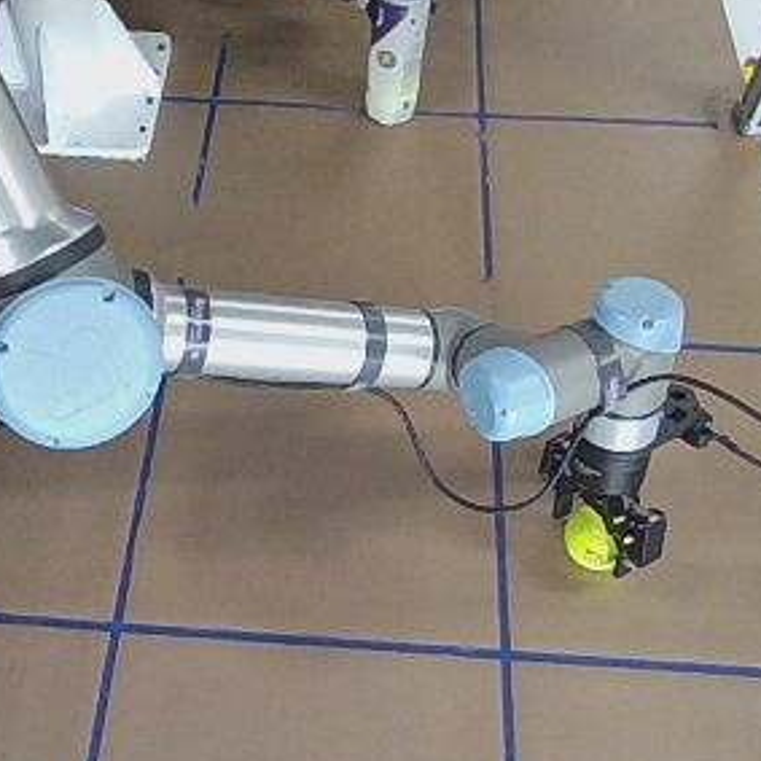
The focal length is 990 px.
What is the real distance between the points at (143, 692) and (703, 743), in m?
0.545
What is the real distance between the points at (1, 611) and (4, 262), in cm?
54.1
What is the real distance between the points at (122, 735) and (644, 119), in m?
1.100
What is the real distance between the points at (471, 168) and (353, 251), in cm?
23.0
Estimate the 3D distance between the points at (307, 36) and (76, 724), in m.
1.076
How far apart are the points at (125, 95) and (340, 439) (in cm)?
62.8
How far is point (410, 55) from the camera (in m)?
1.354
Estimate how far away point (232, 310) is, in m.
0.839
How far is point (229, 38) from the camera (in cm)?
156.7
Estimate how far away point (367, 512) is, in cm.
109.7
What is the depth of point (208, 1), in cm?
162.7
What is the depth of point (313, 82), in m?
1.507
